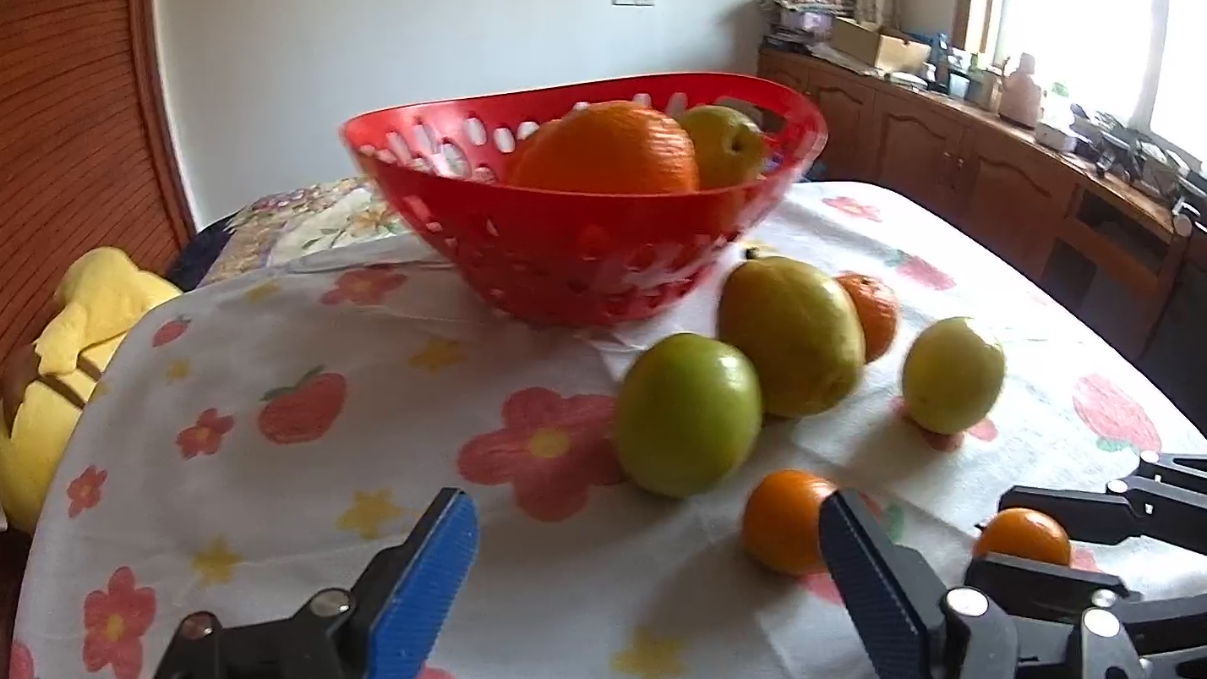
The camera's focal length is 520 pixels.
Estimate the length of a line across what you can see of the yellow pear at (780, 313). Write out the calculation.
Real size ≈ 6.5 cm
Edge pixels: (745, 260), (838, 403)
Apparent size = sqrt((838 - 745)^2 + (403 - 260)^2) = 171 px
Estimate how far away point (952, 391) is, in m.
0.181
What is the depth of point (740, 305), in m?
0.189
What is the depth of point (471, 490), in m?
0.175
